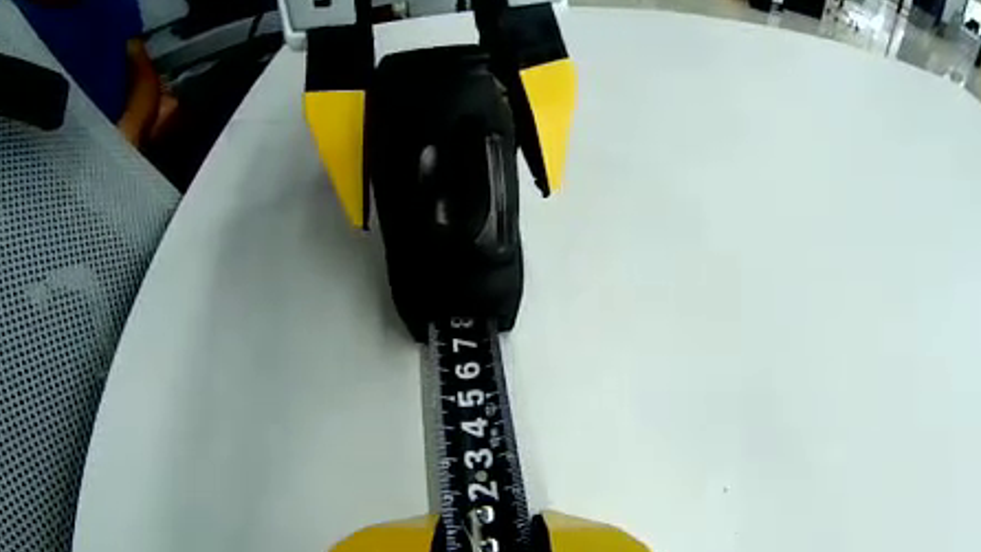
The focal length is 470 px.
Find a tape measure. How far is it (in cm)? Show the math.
Pixel: (476, 449)
Edges: (431, 449), (514, 438)
Size in the image = √((514 - 431)² + (449 - 438)²) = 84 px
Real size ≈ 2.5 cm
Depth = focal length · real size / size in the image = 470 · 2.5 / 84 = 14.0 cm
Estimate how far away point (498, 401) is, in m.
0.141
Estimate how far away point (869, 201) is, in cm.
21.6
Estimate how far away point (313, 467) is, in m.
0.138
